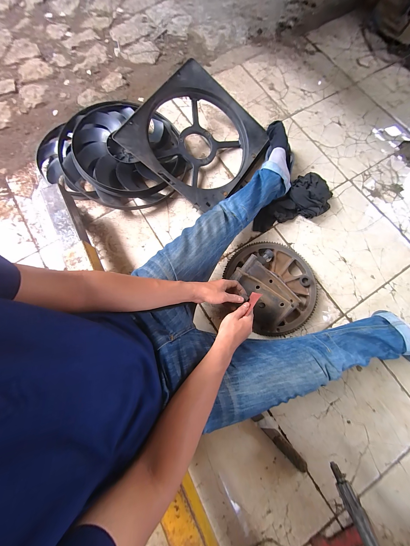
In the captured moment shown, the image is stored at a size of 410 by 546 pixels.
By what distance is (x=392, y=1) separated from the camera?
0.47 metres

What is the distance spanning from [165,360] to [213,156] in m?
0.80

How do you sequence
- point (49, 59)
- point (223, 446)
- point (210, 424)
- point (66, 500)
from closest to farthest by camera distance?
point (66, 500) < point (210, 424) < point (223, 446) < point (49, 59)

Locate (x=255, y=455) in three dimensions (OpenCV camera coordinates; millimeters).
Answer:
(150, 544, 569)

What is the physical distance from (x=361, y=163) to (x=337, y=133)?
0.17m

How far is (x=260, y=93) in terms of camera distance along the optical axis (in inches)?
35.75

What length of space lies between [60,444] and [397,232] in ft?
3.55

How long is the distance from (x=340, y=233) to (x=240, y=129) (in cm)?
58.3

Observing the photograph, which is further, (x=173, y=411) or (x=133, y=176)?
(x=133, y=176)

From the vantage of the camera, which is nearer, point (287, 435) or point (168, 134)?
point (287, 435)

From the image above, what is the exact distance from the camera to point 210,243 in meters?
0.51

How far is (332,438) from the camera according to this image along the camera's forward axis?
22.79 inches

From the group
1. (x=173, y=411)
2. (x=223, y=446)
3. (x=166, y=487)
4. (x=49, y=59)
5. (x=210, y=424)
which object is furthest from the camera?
(x=49, y=59)

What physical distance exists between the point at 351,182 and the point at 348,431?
0.90 meters

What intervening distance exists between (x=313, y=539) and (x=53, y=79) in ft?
6.47

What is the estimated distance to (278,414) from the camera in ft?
1.98

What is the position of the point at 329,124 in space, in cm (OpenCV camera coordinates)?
(56.9, -67.6, 87.1)

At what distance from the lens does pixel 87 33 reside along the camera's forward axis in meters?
1.00

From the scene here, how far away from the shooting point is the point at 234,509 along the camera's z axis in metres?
0.55

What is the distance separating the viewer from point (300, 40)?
998 millimetres

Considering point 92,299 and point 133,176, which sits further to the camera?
point 133,176

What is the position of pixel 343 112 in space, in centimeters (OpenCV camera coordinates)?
(63.9, -74.5, 88.3)

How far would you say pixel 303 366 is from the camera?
443 mm
